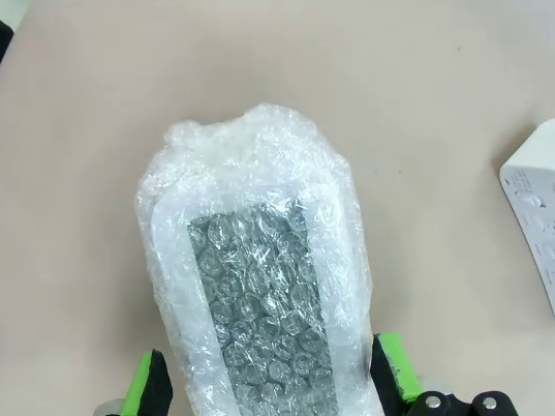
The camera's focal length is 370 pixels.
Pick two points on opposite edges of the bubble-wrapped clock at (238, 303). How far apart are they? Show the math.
Actual span ≈ 8.1 cm
Opposite edges: (163, 319), (369, 276)
Span in pixels = √((369 - 163)² + (319 - 276)²) = 210 px
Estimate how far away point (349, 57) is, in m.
0.162
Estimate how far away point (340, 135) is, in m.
0.170
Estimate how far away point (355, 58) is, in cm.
16.2
